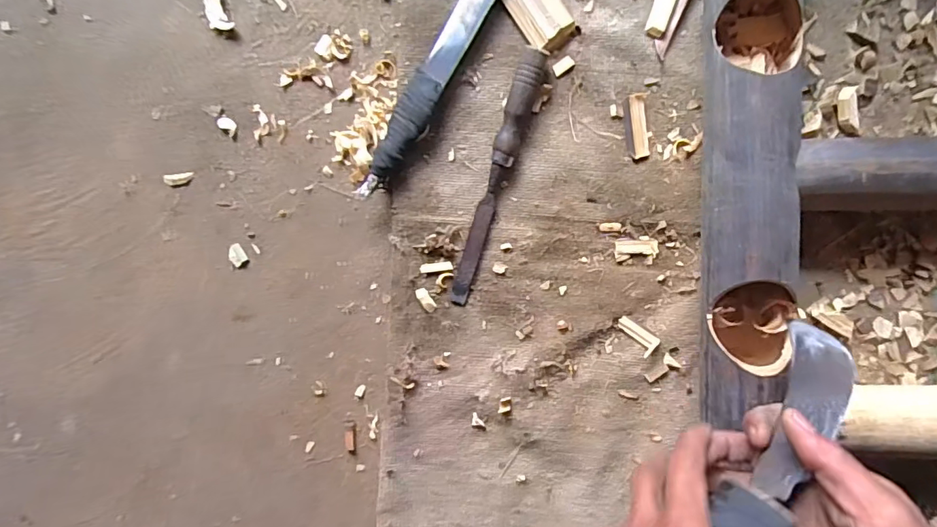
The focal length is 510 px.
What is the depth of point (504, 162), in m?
0.461
